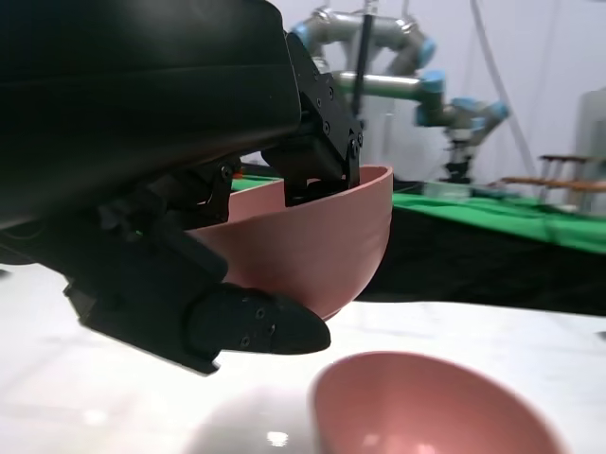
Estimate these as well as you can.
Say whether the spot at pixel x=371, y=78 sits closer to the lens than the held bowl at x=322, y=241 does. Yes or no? no
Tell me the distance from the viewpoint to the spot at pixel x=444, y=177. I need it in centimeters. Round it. 139 cm
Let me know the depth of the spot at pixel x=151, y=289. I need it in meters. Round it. 0.09 m
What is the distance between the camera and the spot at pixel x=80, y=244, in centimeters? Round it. 8 cm
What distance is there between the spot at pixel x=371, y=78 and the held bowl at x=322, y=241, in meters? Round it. 1.25 m
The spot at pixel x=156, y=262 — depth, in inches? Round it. 4 in
